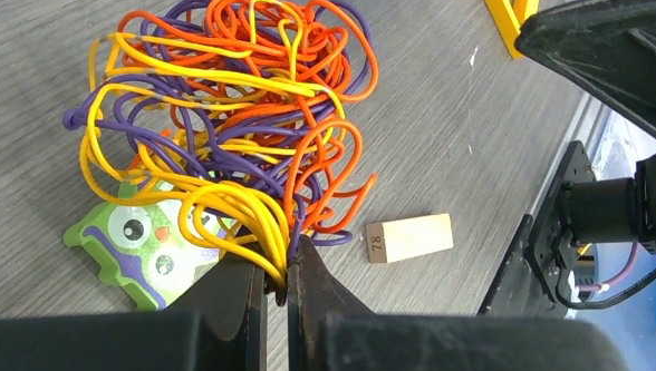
Depth estimate for the surface at x=486, y=153, please. (Unit: millimetres) Answer: 430 mm
Pick the nearer of the surface at x=519, y=165 and the surface at x=440, y=116. Answer: the surface at x=440, y=116
Could you estimate how far the surface at x=544, y=225 is from the camera (millimetres)? Answer: 473 mm
Camera-to-surface at x=366, y=17 range (millimetres)? Answer: 332 mm
Distance of the surface at x=104, y=11 from the lens (millimetres)? Answer: 200 mm
